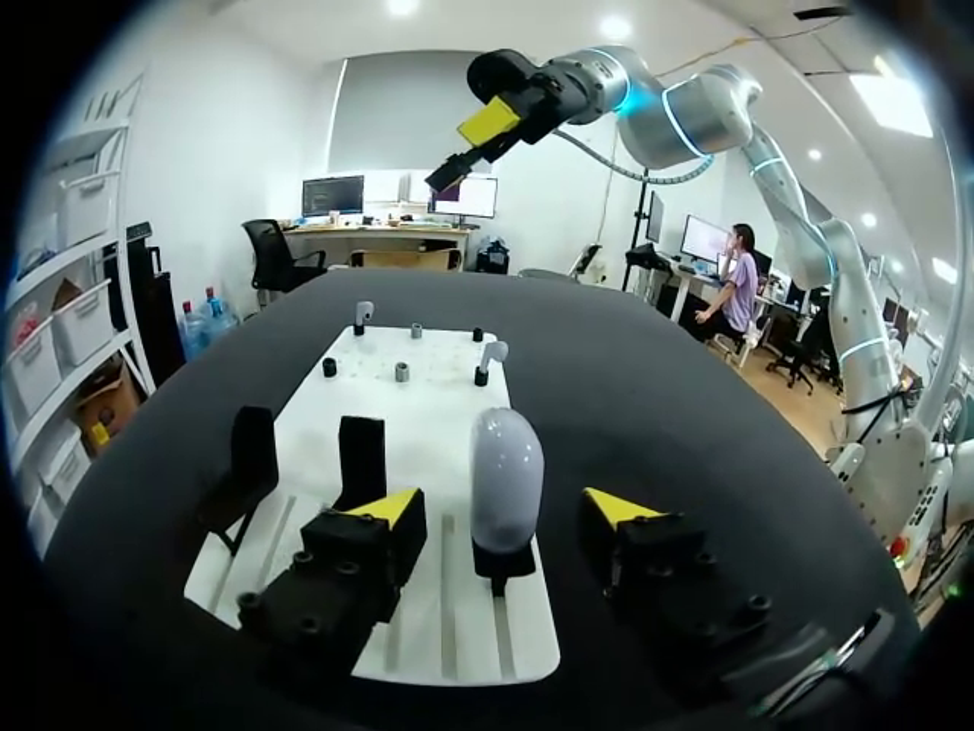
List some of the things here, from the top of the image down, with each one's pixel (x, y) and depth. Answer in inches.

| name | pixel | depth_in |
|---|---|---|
| computer monitor | [321, 197] | 83.6 |
| computer monitor | [475, 197] | 85.7 |
| computer monitor | [656, 204] | 76.3 |
| computer monitor | [703, 241] | 86.2 |
| wooden desk | [338, 244] | 89.6 |
| computer monitor | [763, 262] | 87.8 |
| black office chair | [274, 270] | 64.6 |
| grey rounded bulb | [507, 456] | 3.7 |
| white plastic board | [448, 628] | 3.5 |

